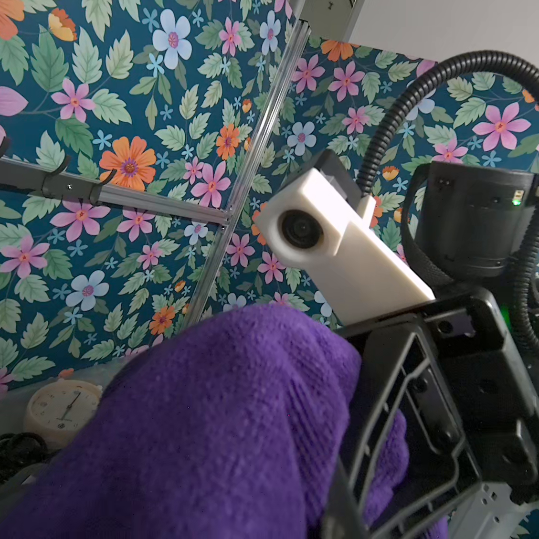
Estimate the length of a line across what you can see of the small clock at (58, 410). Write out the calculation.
Physical span ≈ 11.9 cm
Endpoints: (41, 436), (79, 380)
Span in the image = √((79 − 41)² + (436 − 380)²) = 68 px
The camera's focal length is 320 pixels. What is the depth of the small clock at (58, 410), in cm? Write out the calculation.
Depth = focal length × physical span ÷ span in the image = 320 × 11.9 ÷ 68 = 56.0 cm
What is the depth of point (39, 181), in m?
0.489
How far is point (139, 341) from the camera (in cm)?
87.9
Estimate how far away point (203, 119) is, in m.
0.735
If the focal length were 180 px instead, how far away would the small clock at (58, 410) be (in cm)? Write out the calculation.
Depth = focal length × physical span ÷ span in the image = 180 × 11.9 ÷ 68 = 31.5 cm
